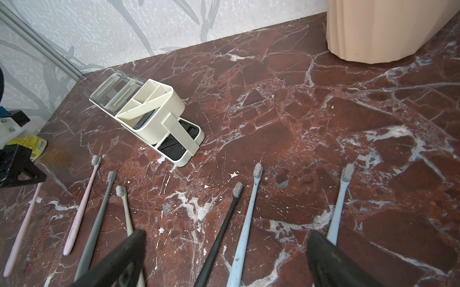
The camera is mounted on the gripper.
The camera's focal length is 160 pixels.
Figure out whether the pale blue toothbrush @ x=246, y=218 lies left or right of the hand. It's right for the pale blue toothbrush @ x=246, y=218.
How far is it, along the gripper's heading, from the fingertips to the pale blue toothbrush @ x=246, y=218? Still 9.6 cm.
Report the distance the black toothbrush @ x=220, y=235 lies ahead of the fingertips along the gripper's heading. Around 8.6 cm forward.
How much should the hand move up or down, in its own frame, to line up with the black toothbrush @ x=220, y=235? The gripper should go 11.9 cm down.
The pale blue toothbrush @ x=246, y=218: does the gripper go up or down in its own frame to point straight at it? You'd move down.
